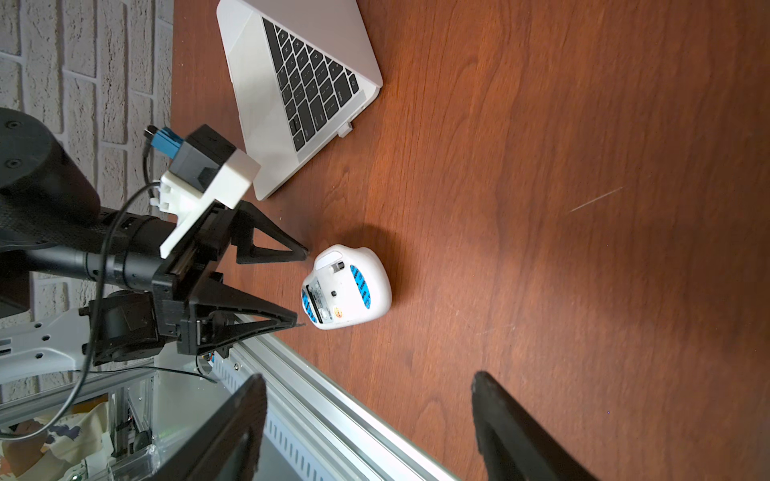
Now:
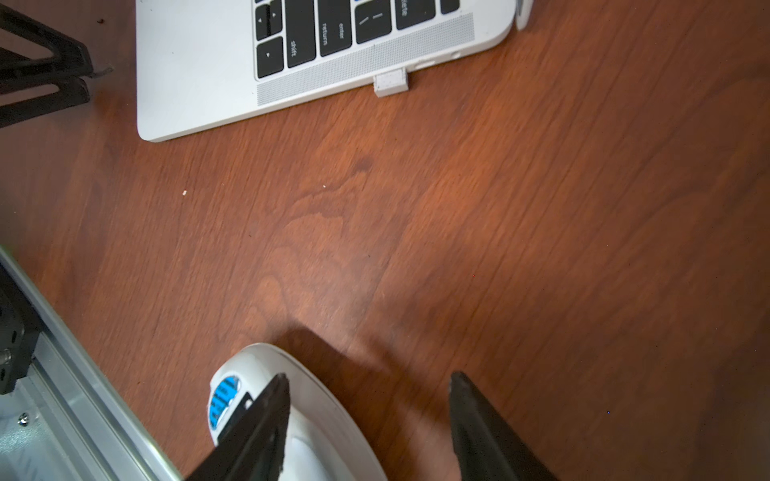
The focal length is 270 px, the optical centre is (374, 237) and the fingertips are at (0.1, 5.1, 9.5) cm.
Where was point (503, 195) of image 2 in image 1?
[399, 156]
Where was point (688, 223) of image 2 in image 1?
[466, 134]
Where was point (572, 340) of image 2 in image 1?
[441, 206]
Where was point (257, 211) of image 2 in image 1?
[311, 211]
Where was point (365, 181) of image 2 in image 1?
[348, 176]
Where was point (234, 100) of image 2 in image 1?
[290, 165]
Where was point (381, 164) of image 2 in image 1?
[352, 166]
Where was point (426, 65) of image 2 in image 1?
[355, 116]
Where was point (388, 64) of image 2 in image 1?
[340, 123]
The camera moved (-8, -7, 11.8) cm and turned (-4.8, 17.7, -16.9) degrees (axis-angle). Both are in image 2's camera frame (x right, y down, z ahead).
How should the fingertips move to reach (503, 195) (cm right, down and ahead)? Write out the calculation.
Match in image 1: (399, 156)
Lens distortion: small
Without the rotation = (399, 156) rotated by (4.8, -17.7, 16.9) degrees = (342, 129)
Disparity in x = 342 - 503 = -161 px
Pixels from centre = 342 - 374 = -32 px
Depth = (focal length * move right - pixels from centre * move ahead) / disparity = (270 * (-8) - (-32) * 11.8) / (-161) = (-2160 - (-377.6)) / (-161) = -1782.4 / (-161) = 11.1 cm
Right of the camera = (x - centre x) * depth / focal length = (503 - 374) * 11.1 / 270 = 5.3 cm
Down from the camera = (y - centre y) * depth / focal length = (195 - 237) * 11.1 / 270 = -1.7 cm
Offset = (right, down, depth) - fingertips = (5.3, -1.7, 11.1) - (0.1, 5.1, 9.5) = (5.2, -6.8, 1.6) cm
Between the fingers? no
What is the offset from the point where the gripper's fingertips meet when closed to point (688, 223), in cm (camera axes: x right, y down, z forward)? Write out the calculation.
Match in image 1: (466, 134)
Lens distortion: small
Without the rotation = (466, 134) rotated by (4.8, -17.7, 16.9) degrees = (409, 134)
Disparity in x = 409 - 688 = -279 px
Pixels from centre = 409 - 374 = 35 px
Depth = (focal length * move right - pixels from centre * move ahead) / disparity = (270 * (-8) - 35 * 11.8) / (-279) = (-2160 - 413) / (-279) = -2573 / (-279) = 9.2 cm
Right of the camera = (x - centre x) * depth / focal length = (688 - 374) * 9.2 / 270 = 10.7 cm
Down from the camera = (y - centre y) * depth / focal length = (223 - 237) * 9.2 / 270 = -0.5 cm
Offset = (right, down, depth) - fingertips = (10.7, -0.5, 9.2) - (0.1, 5.1, 9.5) = (10.6, -5.6, -0.3) cm
Between the fingers? no
